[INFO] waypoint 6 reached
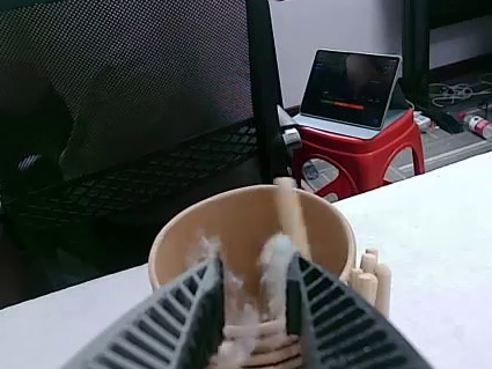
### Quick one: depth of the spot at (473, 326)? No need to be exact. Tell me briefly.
The depth of the spot at (473, 326) is 347 mm.

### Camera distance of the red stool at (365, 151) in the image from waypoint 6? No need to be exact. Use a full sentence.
Along the camera's viewing axis, the red stool at (365, 151) in the image from waypoint 6 is 1203 mm out.

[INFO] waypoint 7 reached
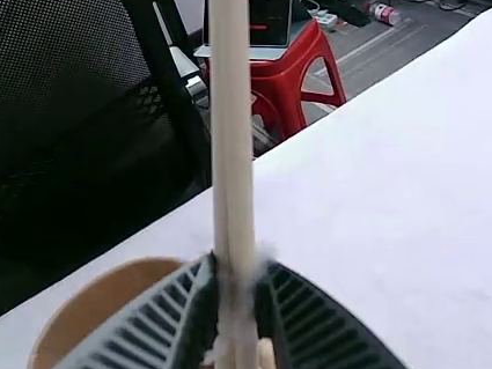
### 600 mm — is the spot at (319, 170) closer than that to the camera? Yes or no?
yes

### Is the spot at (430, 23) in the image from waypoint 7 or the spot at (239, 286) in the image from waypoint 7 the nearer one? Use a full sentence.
Comparing how far the spot at (430, 23) in the image from waypoint 7 and the spot at (239, 286) in the image from waypoint 7 are from the camera, the nearer is the spot at (239, 286) in the image from waypoint 7.

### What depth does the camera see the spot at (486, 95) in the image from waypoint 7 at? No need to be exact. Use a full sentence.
The range from the camera to the spot at (486, 95) in the image from waypoint 7 is 442 mm.

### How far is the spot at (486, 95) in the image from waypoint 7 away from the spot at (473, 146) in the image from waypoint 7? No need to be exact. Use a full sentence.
The distance separating the spot at (486, 95) in the image from waypoint 7 and the spot at (473, 146) in the image from waypoint 7 is roughly 60 mm.

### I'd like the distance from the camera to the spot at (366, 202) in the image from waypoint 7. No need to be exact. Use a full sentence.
Along the camera's viewing axis, the spot at (366, 202) in the image from waypoint 7 is 400 mm out.

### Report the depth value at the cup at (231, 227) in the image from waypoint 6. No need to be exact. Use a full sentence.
The cup at (231, 227) in the image from waypoint 6 is at a depth of 227 mm.

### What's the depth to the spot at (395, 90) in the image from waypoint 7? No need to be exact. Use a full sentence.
Relative to the camera, the spot at (395, 90) in the image from waypoint 7 sits at a depth of 470 mm.

